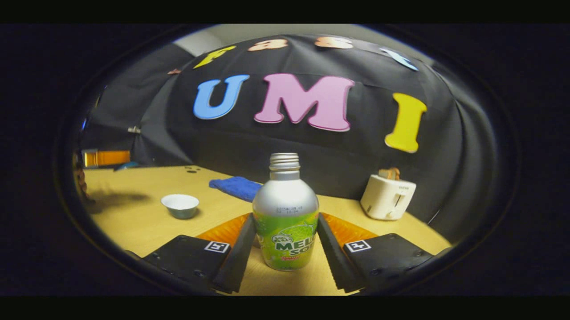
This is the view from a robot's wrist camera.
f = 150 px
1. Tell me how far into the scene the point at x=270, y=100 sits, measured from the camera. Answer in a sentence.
From the viewpoint of this photo, the point at x=270, y=100 is 21.5 inches away.
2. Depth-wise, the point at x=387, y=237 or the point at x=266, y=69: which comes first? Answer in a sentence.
When the point at x=387, y=237 and the point at x=266, y=69 are compared by distance to the camera, the closer is the point at x=387, y=237.
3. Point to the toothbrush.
I can't find the toothbrush in this picture.
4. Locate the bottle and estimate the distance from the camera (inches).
x=285, y=213, 4.5 inches
